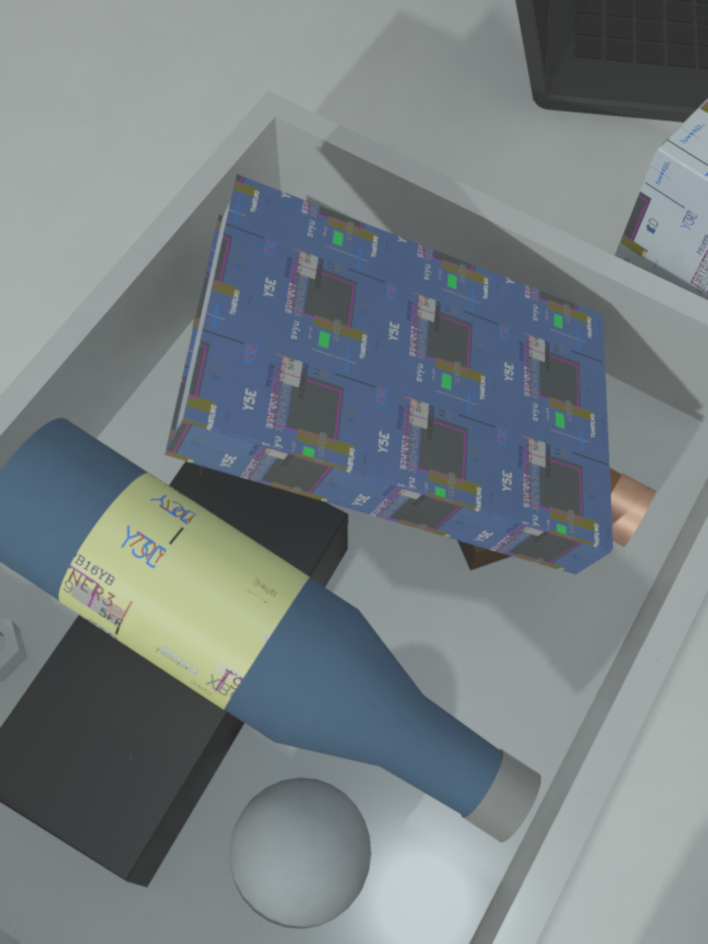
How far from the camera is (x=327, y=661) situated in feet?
1.196

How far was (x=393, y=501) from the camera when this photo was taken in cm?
39.6

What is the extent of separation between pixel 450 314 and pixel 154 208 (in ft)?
0.749

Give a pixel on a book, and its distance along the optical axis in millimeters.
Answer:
[396, 383], 407 millimeters

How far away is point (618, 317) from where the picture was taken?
1.616 feet

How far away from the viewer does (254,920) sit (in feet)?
1.380

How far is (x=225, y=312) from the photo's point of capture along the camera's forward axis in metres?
0.389

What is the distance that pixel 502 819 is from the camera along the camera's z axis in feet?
1.230

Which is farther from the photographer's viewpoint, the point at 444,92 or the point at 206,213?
the point at 444,92

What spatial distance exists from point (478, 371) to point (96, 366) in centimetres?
18.2

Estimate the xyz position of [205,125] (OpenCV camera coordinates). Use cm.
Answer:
(-9.0, -20.8, 60.8)

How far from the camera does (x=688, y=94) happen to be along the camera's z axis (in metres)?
0.607

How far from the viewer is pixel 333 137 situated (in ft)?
1.664

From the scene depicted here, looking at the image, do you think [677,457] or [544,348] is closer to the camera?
[544,348]

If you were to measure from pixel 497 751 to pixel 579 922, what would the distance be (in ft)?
0.326

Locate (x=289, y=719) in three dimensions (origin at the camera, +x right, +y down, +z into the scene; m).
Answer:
(-0.024, 0.090, 0.366)

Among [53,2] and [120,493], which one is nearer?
[120,493]

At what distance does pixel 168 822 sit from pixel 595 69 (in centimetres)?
49.2
